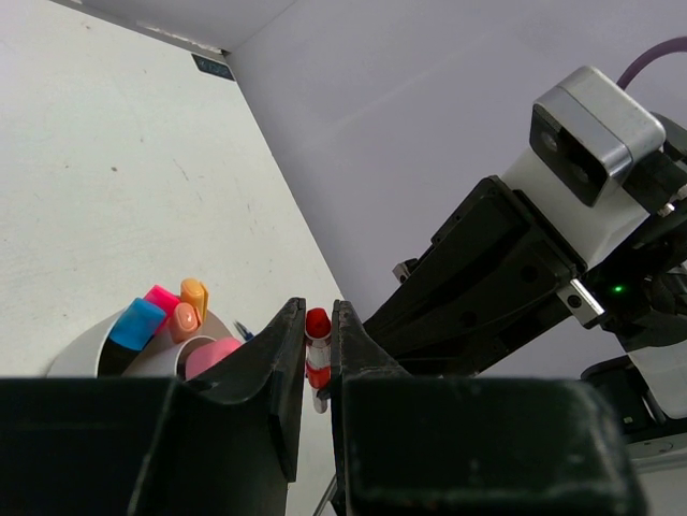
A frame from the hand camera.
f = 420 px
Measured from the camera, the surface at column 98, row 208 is 43.6 centimeters away.
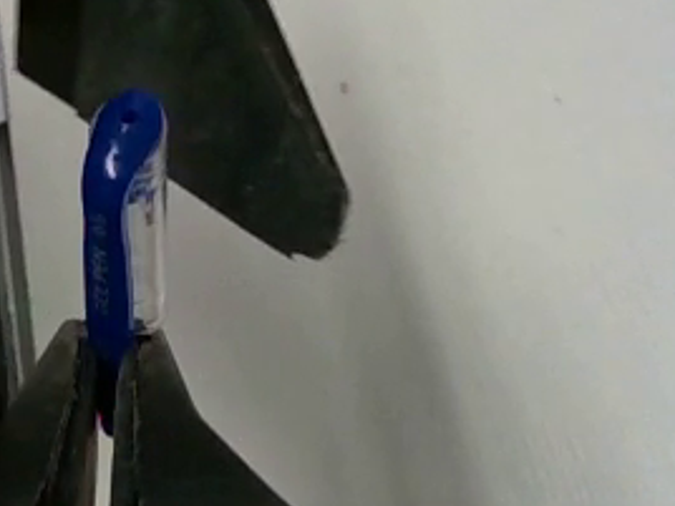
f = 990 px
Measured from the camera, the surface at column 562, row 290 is 41.5 centimeters away.
